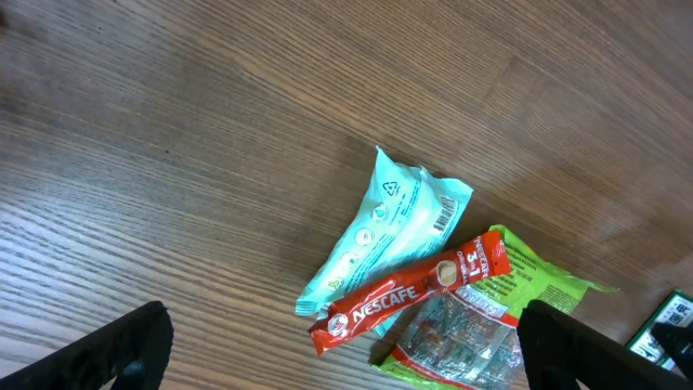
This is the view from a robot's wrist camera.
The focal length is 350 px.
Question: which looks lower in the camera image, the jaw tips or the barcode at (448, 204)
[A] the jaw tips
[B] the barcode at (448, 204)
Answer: [A] the jaw tips

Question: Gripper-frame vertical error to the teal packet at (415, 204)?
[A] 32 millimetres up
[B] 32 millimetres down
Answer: [B] 32 millimetres down

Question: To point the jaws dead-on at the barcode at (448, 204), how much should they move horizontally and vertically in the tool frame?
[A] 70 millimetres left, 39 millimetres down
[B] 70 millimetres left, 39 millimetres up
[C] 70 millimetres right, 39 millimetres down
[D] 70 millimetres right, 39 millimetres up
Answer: [C] 70 millimetres right, 39 millimetres down

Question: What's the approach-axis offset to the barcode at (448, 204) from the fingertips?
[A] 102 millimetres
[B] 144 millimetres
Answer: [B] 144 millimetres

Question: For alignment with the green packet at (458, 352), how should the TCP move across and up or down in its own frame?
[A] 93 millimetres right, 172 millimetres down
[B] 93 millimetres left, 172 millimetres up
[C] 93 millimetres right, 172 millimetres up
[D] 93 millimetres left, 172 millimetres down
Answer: [A] 93 millimetres right, 172 millimetres down

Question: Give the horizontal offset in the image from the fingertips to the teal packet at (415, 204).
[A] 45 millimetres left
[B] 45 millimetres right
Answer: [B] 45 millimetres right

